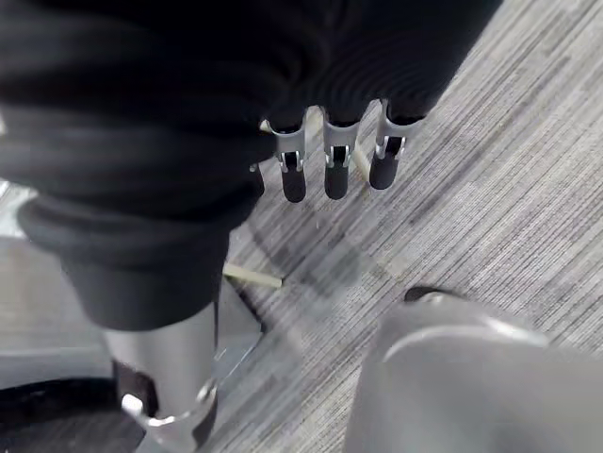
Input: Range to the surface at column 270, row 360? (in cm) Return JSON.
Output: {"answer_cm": 65.0}
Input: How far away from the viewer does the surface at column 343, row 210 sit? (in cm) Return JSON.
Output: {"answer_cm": 60.3}
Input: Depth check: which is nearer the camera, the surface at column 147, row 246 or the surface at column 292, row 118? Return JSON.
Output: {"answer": "surface at column 147, row 246"}
